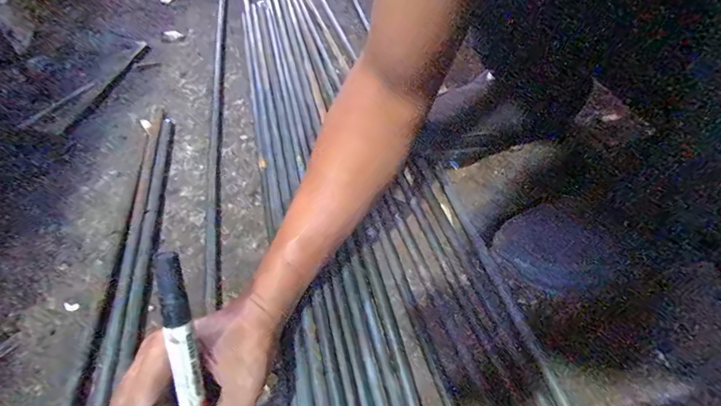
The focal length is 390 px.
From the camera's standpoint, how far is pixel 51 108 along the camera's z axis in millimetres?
481

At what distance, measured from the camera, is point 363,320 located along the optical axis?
0.345 meters

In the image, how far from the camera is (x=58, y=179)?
42.9 cm

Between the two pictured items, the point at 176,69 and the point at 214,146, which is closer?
the point at 214,146

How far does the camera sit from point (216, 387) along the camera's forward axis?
0.846 feet

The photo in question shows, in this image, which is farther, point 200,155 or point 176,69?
point 176,69

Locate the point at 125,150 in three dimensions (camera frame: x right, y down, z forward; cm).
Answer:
(-28.5, -6.4, 46.9)

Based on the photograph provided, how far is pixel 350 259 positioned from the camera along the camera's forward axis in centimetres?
37.7

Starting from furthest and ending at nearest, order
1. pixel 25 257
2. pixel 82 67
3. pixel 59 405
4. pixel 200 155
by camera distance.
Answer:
1. pixel 82 67
2. pixel 200 155
3. pixel 25 257
4. pixel 59 405

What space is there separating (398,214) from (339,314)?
12.7cm

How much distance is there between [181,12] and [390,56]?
540 mm

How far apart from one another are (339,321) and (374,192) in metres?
0.119

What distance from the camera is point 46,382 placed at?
12.25 inches

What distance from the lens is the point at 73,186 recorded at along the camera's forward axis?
428 mm

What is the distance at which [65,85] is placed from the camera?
0.510m

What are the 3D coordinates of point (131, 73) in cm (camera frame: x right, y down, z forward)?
(-33.2, -18.7, 55.8)

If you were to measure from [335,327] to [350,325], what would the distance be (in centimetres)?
1.4

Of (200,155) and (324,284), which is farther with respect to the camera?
(200,155)

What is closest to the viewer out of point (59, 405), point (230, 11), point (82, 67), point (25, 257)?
point (59, 405)

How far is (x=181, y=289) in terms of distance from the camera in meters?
0.234

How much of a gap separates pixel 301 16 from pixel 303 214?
488 mm

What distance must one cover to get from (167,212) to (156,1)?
1.610ft

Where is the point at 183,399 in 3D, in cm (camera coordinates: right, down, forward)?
(-11.2, 12.5, 24.4)
